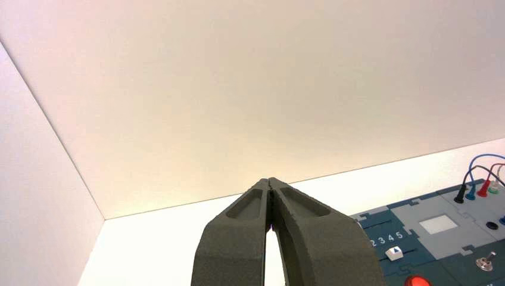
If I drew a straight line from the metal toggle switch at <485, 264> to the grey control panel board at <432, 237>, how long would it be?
Around 6.2 centimetres
